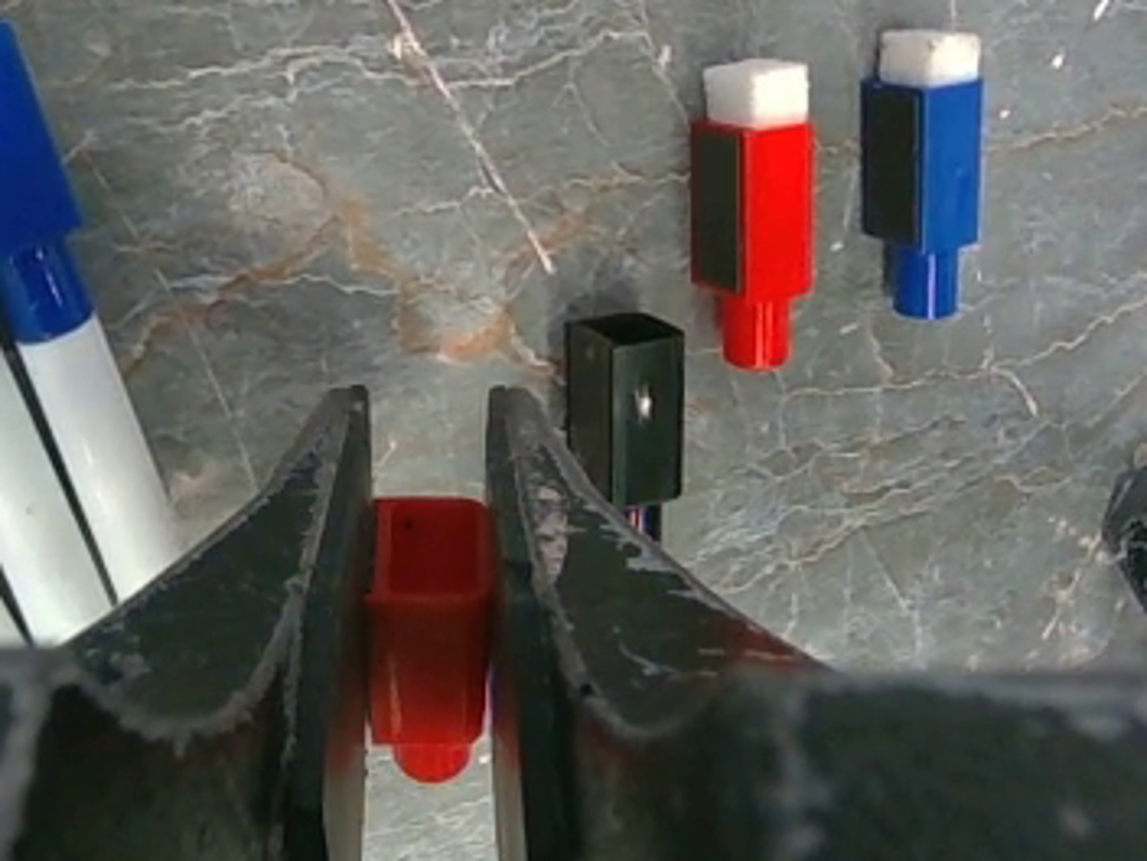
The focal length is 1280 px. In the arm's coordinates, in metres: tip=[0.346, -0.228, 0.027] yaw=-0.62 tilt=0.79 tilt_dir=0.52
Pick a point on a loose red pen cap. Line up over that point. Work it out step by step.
Loose red pen cap: at (431, 621)
Going straight down, the gripper lands at: (386, 385)
Error right in the picture: about -0.013 m, ignoring height (the point only appears right of the landing spot because of the viewpoint)
Error up in the picture: about -0.008 m
Picture right, in the arm's axes = (cos(yaw), sin(yaw)) = (cos(-0.62), sin(-0.62)) = (0.814, -0.581)
Picture up, in the arm's axes = (-sin(yaw), cos(yaw)) = (0.581, 0.814)
Move = error right * picture right + error up * picture up = -0.013 * (0.814, -0.581) + (-0.008) * (0.581, 0.814) = (-0.015, 0.001) m
Goal = tip + move = (0.346, -0.228) + (-0.015, 0.001) = (0.331, -0.227) m
Length of the move = sqrt((-0.015)^2 + 0.001^2) = 0.015 m
Lined up already (within 0.02 m)? 0.015 < 0.02, so yes
